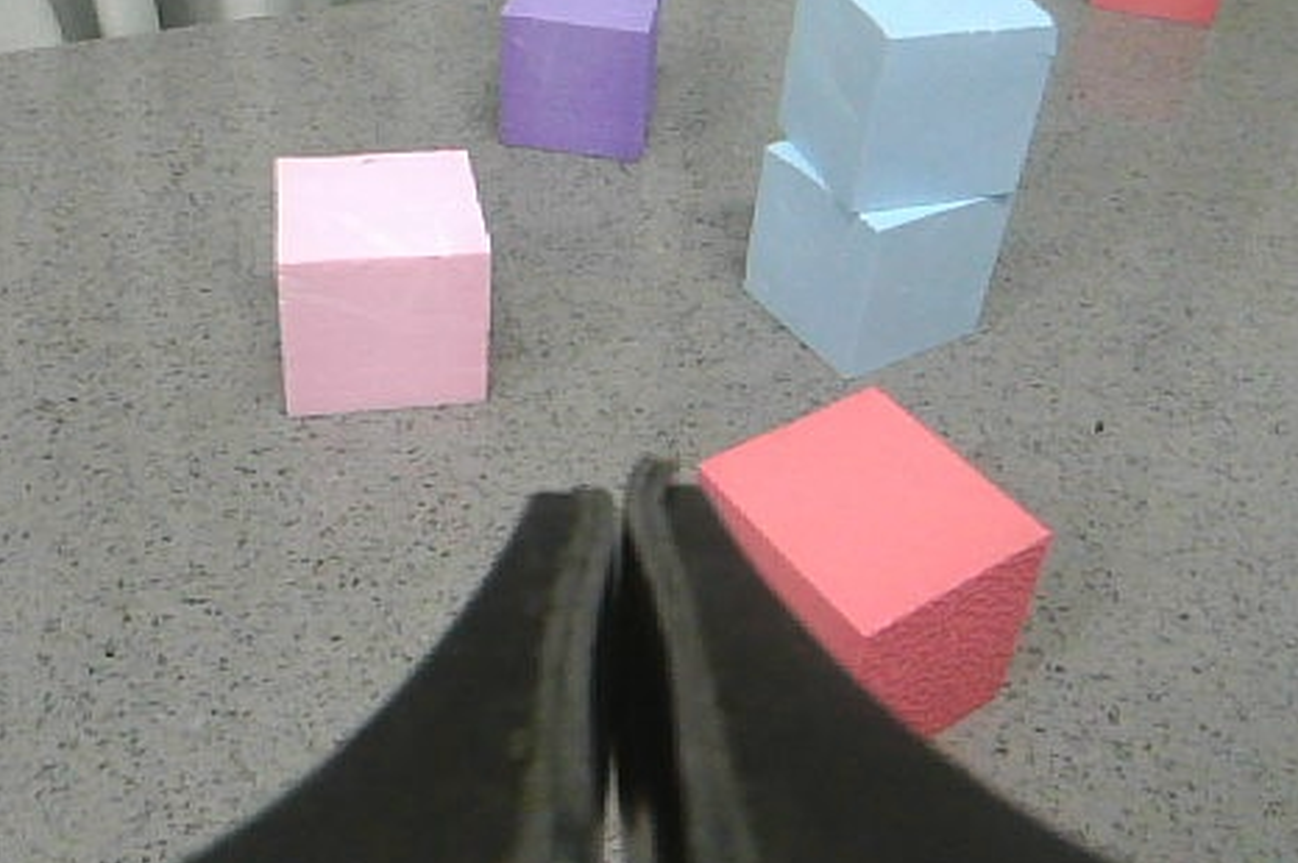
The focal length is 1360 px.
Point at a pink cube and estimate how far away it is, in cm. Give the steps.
Position in the image: (380, 232)
Edge pixels: (376, 154), (391, 407)
Apparent size = sqrt((391 - 376)^2 + (407 - 154)^2) = 253 px
Actual size ≈ 8.1 cm
Depth = focal length * actual size / apparent size = 1360 * 8.1 / 253 = 43.5 cm
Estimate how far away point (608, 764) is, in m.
0.099
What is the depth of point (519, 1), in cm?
54.9
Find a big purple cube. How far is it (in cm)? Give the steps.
Position in the image: (577, 23)
Edge pixels: (502, 51), (657, 65)
Apparent size = sqrt((657 - 502)^2 + (65 - 51)^2) = 156 px
Actual size ≈ 6.3 cm
Depth = focal length * actual size / apparent size = 1360 * 6.3 / 156 = 54.9 cm
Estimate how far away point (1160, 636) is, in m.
0.379
